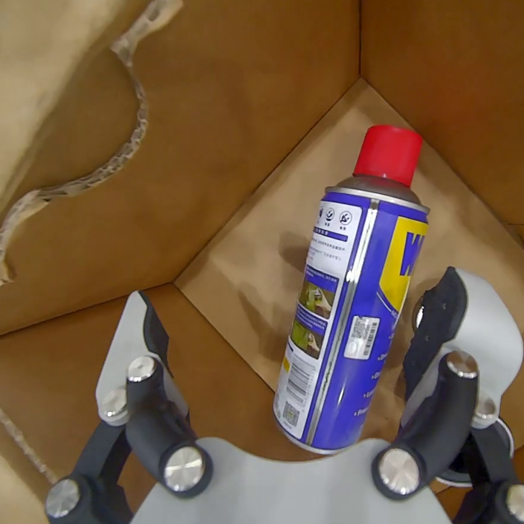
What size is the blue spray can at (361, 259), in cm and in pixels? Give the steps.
Real span ≈ 19.3 cm
Endpoints: (312, 451), (396, 129)
Apparent span = √((396 − 312)² + (451 − 129)²) = 333 px
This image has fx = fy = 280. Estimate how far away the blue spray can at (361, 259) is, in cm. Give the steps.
Distance from the camera = focal length × real span ÷ apparent span = 280 × 19.3 ÷ 333 = 16.2 cm
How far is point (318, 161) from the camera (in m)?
0.202
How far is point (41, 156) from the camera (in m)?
0.080
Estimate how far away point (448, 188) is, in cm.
18.8
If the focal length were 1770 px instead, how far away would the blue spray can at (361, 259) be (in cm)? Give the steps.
Distance from the camera = focal length × real span ÷ apparent span = 1770 × 19.3 ÷ 333 = 102.6 cm
